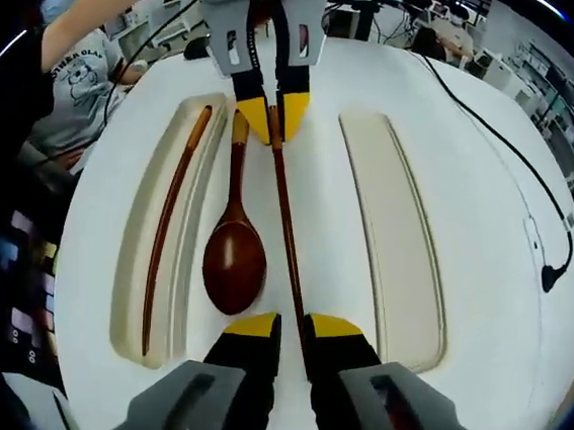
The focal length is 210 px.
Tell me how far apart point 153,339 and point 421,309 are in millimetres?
188

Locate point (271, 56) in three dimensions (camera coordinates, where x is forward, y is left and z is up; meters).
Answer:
(0.273, 0.027, 0.255)

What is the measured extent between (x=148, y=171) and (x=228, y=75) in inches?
3.99

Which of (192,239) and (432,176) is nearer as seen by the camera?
(192,239)

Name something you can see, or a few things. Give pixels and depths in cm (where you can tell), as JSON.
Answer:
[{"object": "round white desk", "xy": [459, 126], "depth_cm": 20.6}, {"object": "black power cable", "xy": [507, 144]}]

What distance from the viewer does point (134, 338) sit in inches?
4.18

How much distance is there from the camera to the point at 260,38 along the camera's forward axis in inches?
12.69

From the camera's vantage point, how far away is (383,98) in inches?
8.60

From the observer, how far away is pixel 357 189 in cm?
16.0

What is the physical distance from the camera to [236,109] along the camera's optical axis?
0.198 metres

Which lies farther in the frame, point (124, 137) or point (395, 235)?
point (124, 137)

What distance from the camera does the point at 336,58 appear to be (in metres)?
0.272

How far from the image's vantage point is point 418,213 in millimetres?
149

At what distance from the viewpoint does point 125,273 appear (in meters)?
0.121

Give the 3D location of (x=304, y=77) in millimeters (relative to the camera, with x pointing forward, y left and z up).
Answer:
(136, -12, 104)

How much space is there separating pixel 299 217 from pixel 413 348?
126 mm

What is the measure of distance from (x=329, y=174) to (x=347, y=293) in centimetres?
9.2
